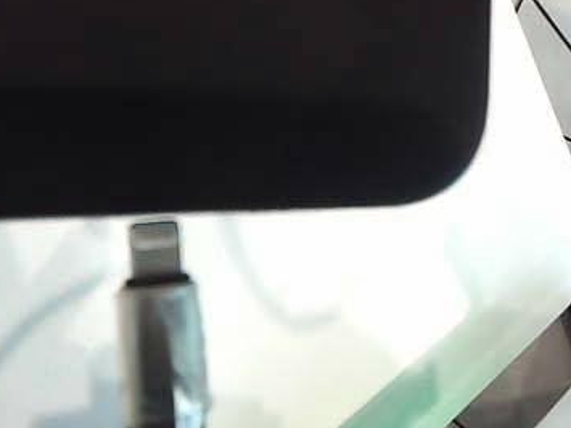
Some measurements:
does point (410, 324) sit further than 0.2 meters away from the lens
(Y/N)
Y
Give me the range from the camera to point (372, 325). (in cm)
roughly 32.6 centimeters
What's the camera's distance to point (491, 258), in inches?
roughly 14.9 inches
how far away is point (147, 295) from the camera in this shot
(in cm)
roughly 8.2 centimeters
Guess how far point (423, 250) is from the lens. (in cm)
roughly 35.0 centimeters
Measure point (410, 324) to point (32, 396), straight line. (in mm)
roughly 175 millimeters
